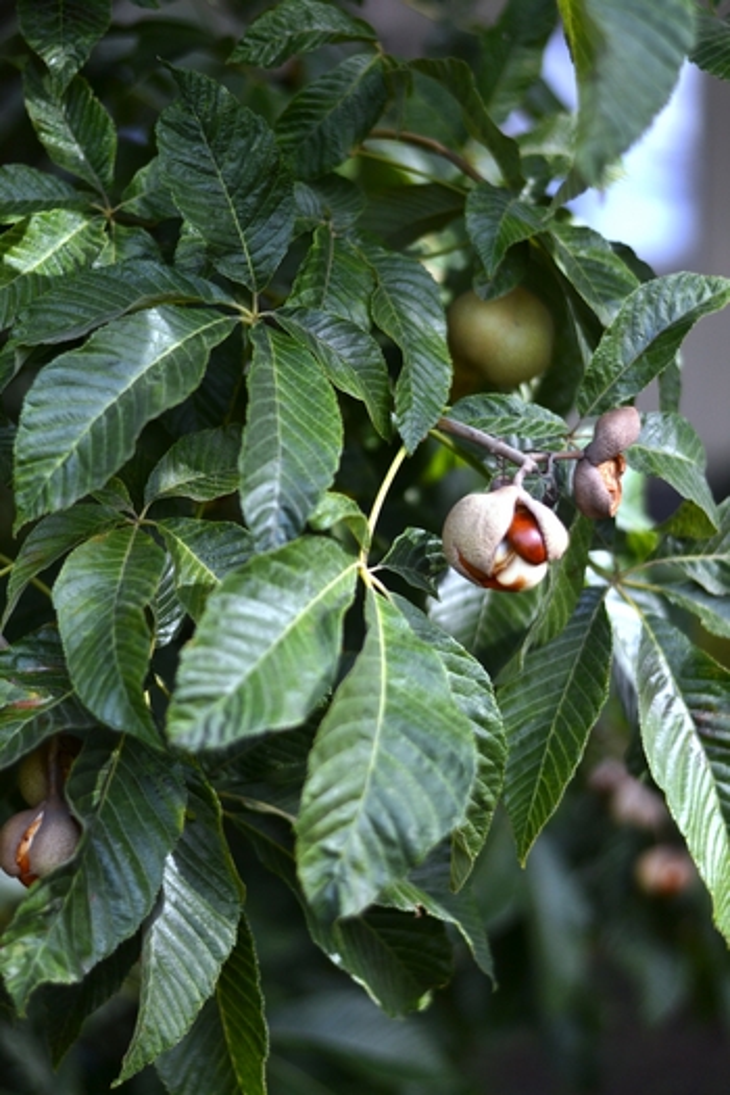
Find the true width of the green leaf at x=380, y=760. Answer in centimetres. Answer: 4.9cm
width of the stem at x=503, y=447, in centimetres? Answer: 0.5cm
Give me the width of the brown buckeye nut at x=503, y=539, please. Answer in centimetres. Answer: 4.2cm
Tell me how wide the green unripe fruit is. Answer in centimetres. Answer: 4.5cm
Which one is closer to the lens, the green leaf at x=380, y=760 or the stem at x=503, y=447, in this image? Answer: The green leaf
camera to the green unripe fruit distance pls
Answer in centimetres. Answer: 77.6cm
